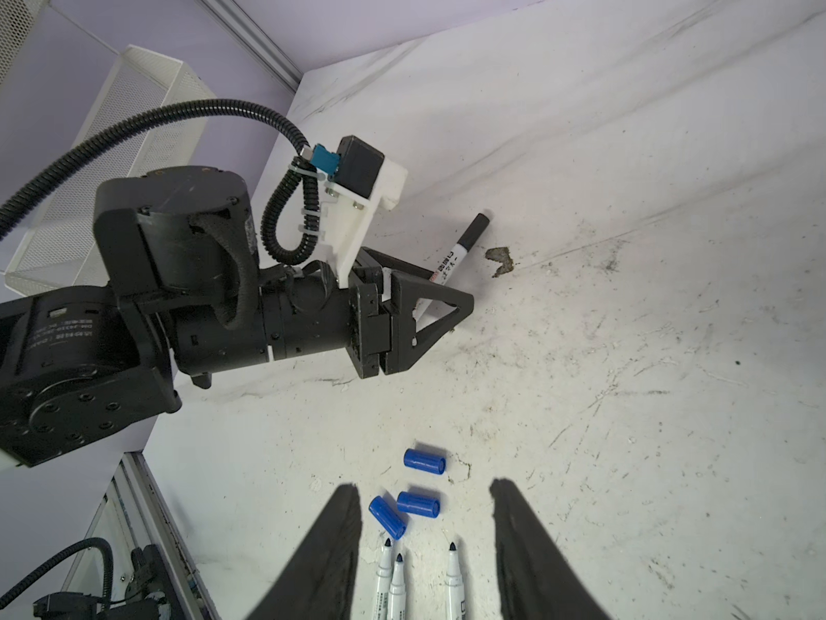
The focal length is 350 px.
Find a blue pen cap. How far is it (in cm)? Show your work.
Position in the image: (425, 461)
Edge pixels: (403, 456), (445, 467)
Span in the image = sqrt((445 - 403)^2 + (467 - 456)^2) = 43 px
True span: about 3.7 cm
Depth = focal length * true span / span in the image = 350 * 3.7 / 43 = 30.1 cm
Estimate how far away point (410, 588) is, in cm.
27.3
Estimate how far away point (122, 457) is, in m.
0.624
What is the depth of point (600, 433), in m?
0.231
